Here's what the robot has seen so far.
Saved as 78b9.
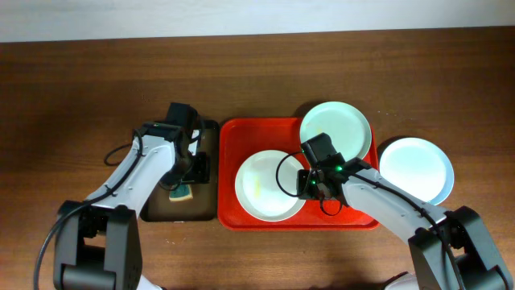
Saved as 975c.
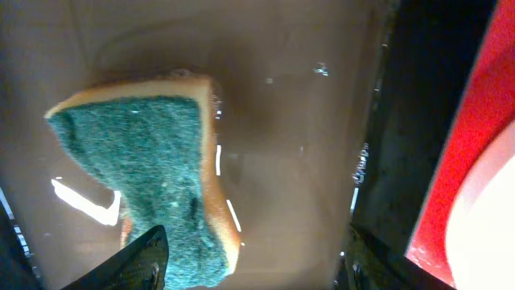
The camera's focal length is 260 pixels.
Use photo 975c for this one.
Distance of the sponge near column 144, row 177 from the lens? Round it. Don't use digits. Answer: Eleven centimetres
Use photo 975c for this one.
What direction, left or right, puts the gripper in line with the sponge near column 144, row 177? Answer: Left
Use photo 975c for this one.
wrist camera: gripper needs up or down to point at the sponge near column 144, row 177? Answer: Up
